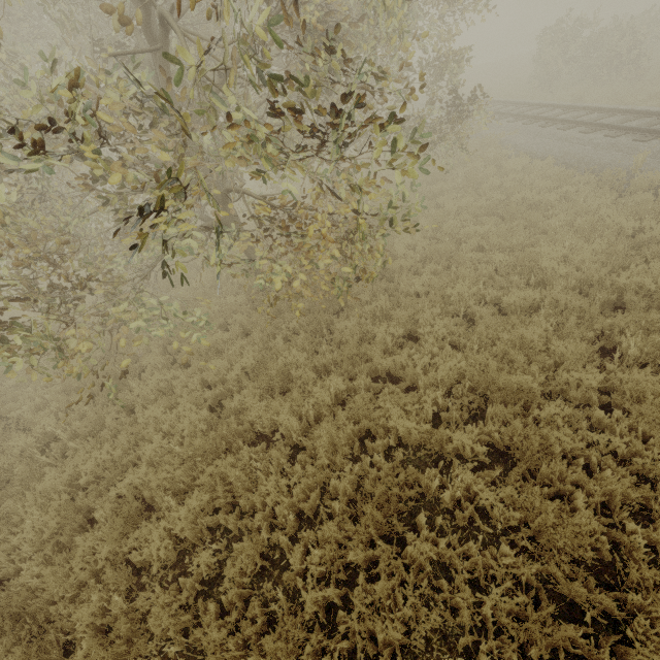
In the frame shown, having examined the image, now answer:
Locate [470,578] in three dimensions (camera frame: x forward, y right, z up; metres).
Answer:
(3.61, 1.54, -2.71)

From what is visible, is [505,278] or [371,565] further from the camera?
[505,278]

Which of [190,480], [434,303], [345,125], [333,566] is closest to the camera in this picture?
[345,125]

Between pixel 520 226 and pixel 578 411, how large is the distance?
18.2ft

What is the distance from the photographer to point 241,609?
3.74 m

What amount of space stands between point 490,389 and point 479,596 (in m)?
2.66

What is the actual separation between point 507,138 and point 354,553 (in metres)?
16.0

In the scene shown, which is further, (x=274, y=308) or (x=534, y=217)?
(x=534, y=217)

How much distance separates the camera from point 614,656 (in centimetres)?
301

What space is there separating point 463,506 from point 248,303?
6.68 m

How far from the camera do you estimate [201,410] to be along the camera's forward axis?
19.6 ft

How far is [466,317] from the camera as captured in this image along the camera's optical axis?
6.85 m

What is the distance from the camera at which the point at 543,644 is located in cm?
298

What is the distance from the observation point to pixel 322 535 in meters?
4.31

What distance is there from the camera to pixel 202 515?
15.4ft

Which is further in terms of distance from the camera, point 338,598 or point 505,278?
point 505,278

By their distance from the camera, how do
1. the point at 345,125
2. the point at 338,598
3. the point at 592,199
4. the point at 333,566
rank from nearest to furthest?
the point at 345,125 → the point at 338,598 → the point at 333,566 → the point at 592,199

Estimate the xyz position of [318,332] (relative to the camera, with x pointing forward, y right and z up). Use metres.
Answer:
(7.36, -0.26, -0.06)

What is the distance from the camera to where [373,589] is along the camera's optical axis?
354 centimetres

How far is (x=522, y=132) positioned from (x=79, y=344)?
55.3 feet

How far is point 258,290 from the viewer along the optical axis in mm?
8945

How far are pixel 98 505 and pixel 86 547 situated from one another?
1.69 ft
